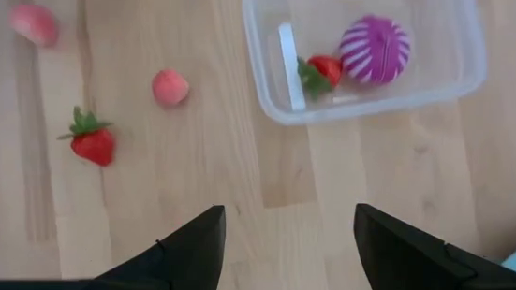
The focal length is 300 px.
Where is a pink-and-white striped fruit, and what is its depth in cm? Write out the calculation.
Position in the image: (375, 42)
Edge pixels: (340, 43), (408, 58)
Span in the image = sqrt((408 - 340)^2 + (58 - 43)^2) = 70 px
Real span: about 5.4 cm
Depth = focal length * real span / span in the image = 300 * 5.4 / 70 = 23.1 cm
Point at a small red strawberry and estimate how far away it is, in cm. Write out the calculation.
Position in the image: (93, 143)
Edge pixels: (81, 156), (100, 122)
Span in the image = sqrt((100 - 81)^2 + (156 - 122)^2) = 39 px
Real span: about 3.2 cm
Depth = focal length * real span / span in the image = 300 * 3.2 / 39 = 24.6 cm
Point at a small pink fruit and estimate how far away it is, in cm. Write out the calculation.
Position in the image: (169, 83)
Edge pixels: (156, 100), (180, 76)
Span in the image = sqrt((180 - 156)^2 + (100 - 76)^2) = 34 px
Real span: about 2.9 cm
Depth = focal length * real span / span in the image = 300 * 2.9 / 34 = 25.6 cm
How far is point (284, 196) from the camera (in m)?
0.273
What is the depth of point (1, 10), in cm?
27.7
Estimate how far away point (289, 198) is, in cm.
27.3
